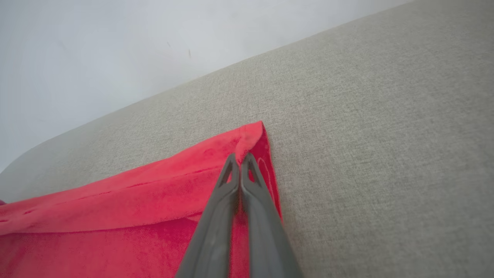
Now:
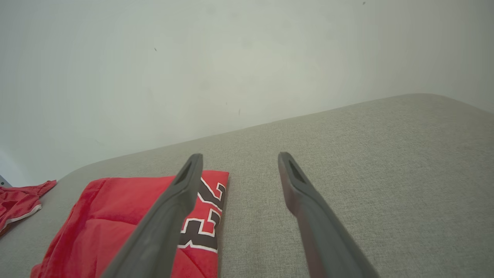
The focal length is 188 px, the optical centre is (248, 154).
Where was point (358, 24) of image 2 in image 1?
out of view
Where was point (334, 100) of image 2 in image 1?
[318, 21]
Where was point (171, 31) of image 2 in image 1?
out of view
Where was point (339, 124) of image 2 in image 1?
[313, 69]
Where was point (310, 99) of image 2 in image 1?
[284, 24]
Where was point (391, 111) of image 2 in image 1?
[404, 31]
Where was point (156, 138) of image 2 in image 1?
[100, 112]
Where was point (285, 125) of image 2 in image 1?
[236, 77]
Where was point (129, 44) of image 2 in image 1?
out of view
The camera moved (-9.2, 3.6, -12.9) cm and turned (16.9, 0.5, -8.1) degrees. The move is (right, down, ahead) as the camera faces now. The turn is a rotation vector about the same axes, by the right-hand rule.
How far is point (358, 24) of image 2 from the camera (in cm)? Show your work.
In image 1: out of view, so can't triangulate
Depth by eye ≈ 46.5 cm
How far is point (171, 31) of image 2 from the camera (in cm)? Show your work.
In image 1: out of view, so can't triangulate
Depth by eye ≈ 51.6 cm
